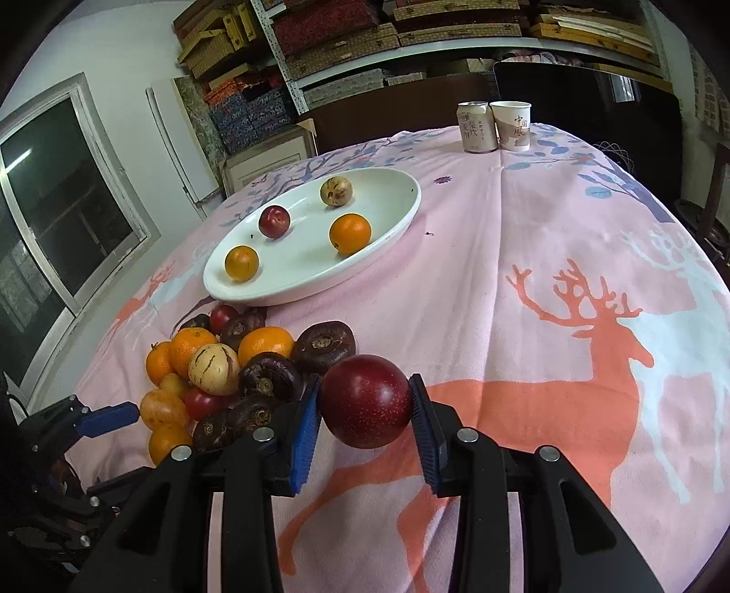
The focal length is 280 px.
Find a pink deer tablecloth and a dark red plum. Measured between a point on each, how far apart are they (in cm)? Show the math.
Pink deer tablecloth: at (548, 274), depth ≈ 17.6 cm
Dark red plum: at (365, 402), depth ≈ 9.6 cm
Gap in the image plane ≈ 14.7 cm
Depth gap = 17.6 − 9.6 = 8.0 cm
Total distance = √(gap in the image plane² + depth gap²) = √(14.7² + 8.0²) = 16.7 cm
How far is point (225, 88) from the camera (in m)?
1.10
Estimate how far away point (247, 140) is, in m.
1.34
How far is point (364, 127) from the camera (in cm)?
109.0
